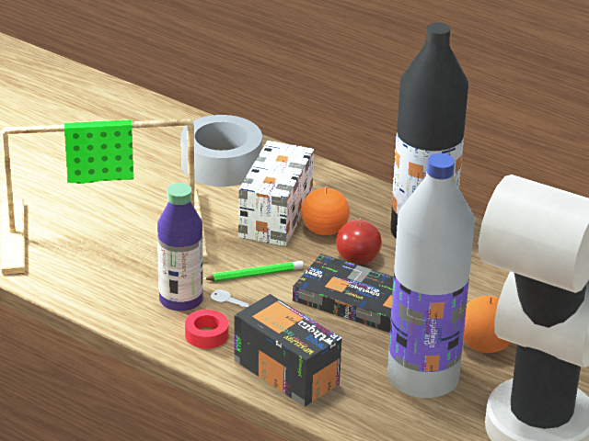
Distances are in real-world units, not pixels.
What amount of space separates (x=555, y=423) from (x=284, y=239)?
0.504 meters

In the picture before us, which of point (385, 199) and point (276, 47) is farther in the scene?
point (276, 47)

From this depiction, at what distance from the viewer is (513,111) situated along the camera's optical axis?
4096mm

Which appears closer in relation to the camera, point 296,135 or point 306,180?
point 306,180

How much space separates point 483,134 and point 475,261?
167.5 centimetres

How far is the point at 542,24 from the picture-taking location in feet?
14.585

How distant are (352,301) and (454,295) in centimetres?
22.1

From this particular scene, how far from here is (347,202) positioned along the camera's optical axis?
2.393 metres

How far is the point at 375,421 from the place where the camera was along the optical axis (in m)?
2.097

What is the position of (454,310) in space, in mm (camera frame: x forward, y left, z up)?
(2067, -185, -104)

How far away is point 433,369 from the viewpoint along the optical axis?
2.109m

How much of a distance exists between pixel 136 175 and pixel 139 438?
2.552 feet

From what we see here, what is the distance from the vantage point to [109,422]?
318.3 cm

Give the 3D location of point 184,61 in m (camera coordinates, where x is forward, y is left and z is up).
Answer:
(4.253, 0.263, 0.381)

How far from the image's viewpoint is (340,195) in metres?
2.387

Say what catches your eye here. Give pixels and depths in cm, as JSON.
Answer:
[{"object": "box", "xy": [347, 291], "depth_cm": 226.1}]

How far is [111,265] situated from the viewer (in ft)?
7.669
